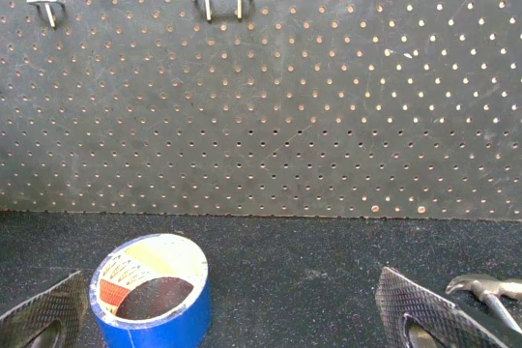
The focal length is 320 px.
1. Find the left/right offset of the hammer seen at (488, 288) relative to the tips of the gripper.
1. 0.21 metres to the left 2. 0.21 metres to the right
2
2. Find the left/right offset of the pegboard seen at (325, 107) relative to the tips of the gripper.
1. 0.09 metres to the left 2. 0.09 metres to the right
2
3. Find the left/right offset of the tape roll seen at (149, 284) relative to the tips of the gripper.
1. 0.08 metres to the right 2. 0.08 metres to the left
2
4. Estimate depth: the pegboard seen at (325, 107).
1. 0.31 metres 2. 0.67 metres
1
5. how much further forward from the fingertips to the hammer seen at (488, 288)
1. 0.12 metres 2. 0.07 metres 3. 0.31 metres 4. 0.19 metres
1
6. camera to the tape roll seen at (149, 284) distance pls
1. 1.22 metres 2. 0.60 metres 3. 0.15 metres 4. 0.30 metres
4
